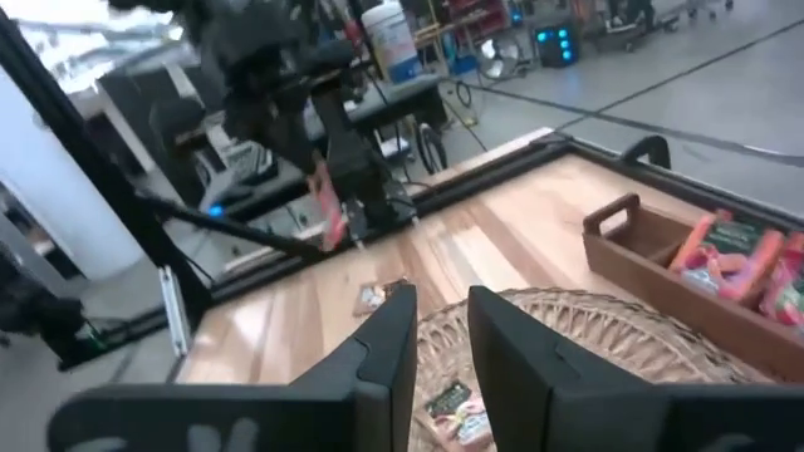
Prompt: Estimate how much forward motion is left before the fingertips come level with the wooden tray at (771, 357).
a: 14.0 cm
b: 30.2 cm
Response: a

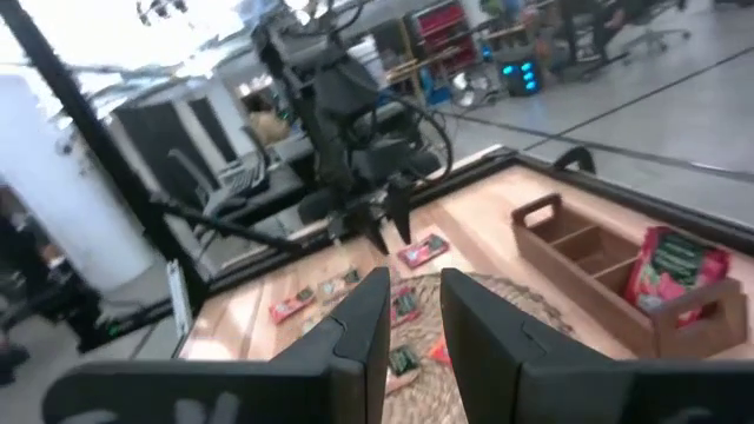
Prompt: Estimate how much forward motion is left before the fingertips come level with the red strawberry tea sachet at (681, 265).
a: 40.3 cm
b: 18.6 cm
Response: b

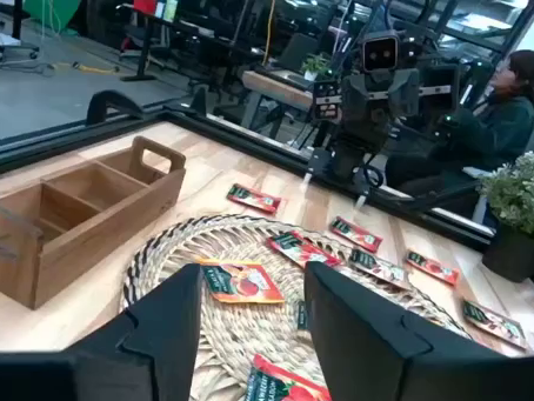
Prompt: Estimate how much forward motion is left before the fingertips come level with the wooden compartment tray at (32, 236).
a: 23.4 cm
b: 13.5 cm
c: 7.8 cm
Response: b

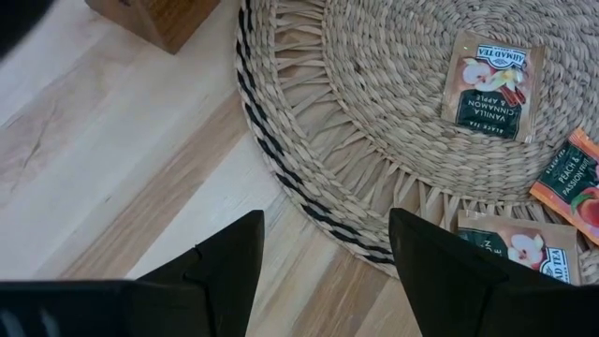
Prompt: Estimate how much forward motion is left before the fingertips come level with the orange peach sachet at (564, 188).
a: 8.9 cm
b: 6.1 cm
c: 4.2 cm
d: 13.1 cm
Response: a

